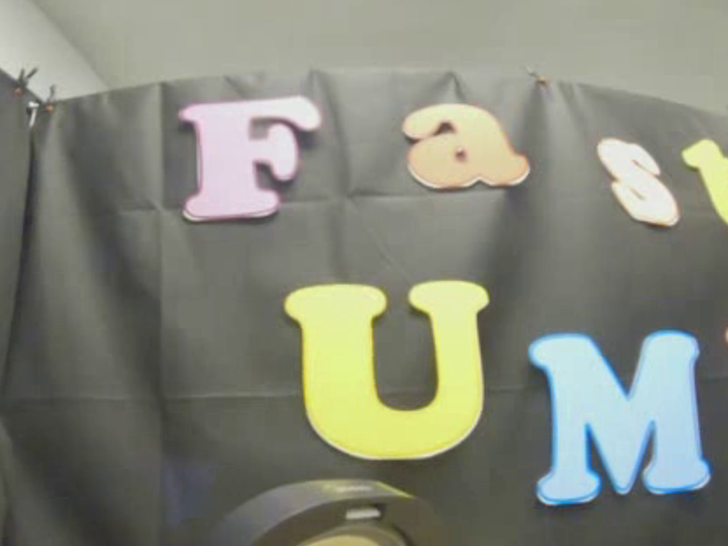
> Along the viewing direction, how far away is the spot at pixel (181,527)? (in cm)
Depth: 83 centimeters.
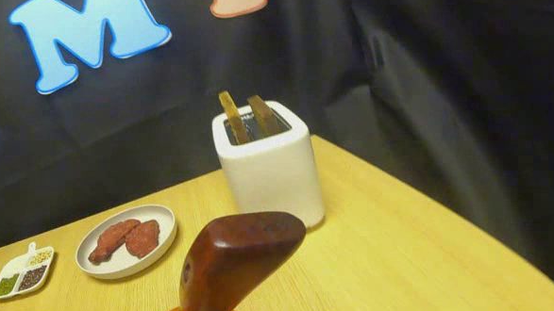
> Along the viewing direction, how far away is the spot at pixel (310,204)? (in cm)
Depth: 40 centimeters.
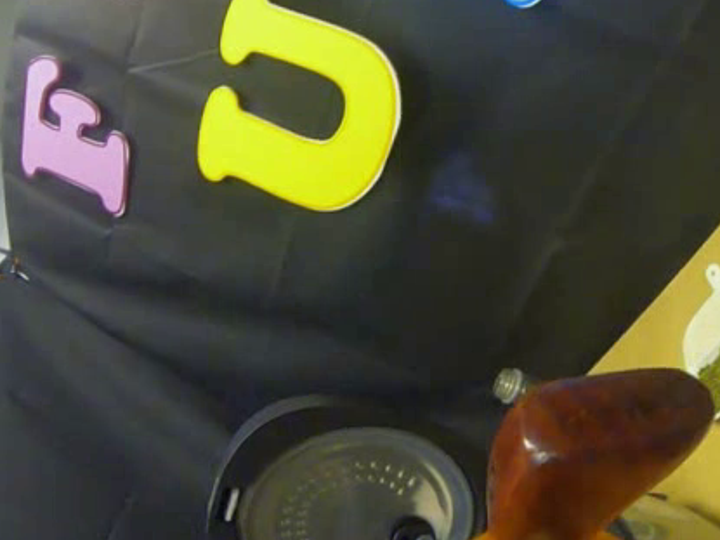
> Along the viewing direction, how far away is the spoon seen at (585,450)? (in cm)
Depth: 7 centimeters.
